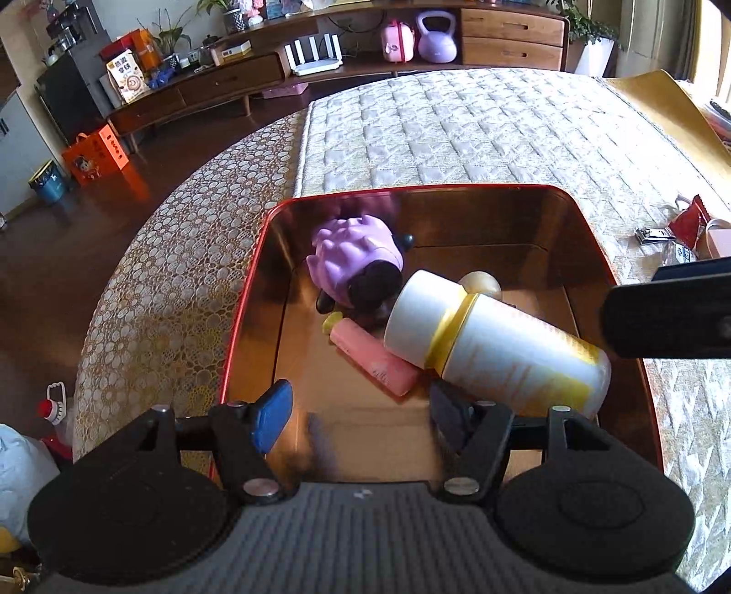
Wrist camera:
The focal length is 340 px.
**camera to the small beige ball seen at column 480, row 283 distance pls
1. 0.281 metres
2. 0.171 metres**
2. 0.171 metres

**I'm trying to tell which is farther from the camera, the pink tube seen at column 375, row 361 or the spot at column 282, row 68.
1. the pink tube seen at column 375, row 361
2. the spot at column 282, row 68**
2. the spot at column 282, row 68

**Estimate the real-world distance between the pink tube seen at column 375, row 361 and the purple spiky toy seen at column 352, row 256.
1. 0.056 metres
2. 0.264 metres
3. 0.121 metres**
1. 0.056 metres

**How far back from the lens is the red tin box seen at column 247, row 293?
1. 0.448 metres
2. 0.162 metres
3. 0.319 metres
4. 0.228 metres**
2. 0.162 metres

